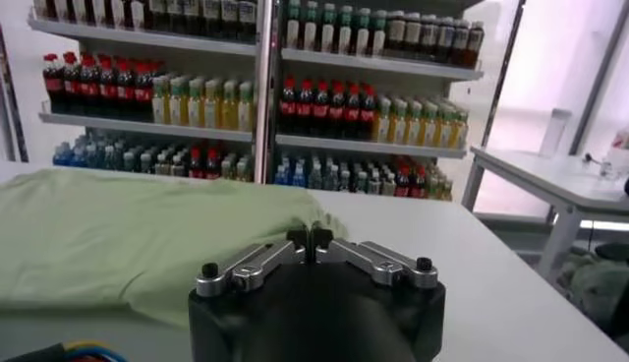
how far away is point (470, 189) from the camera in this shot 4.5 ft
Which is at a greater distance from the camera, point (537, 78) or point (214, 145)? Point (537, 78)
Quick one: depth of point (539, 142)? 7.1 ft
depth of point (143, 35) 4.2 ft
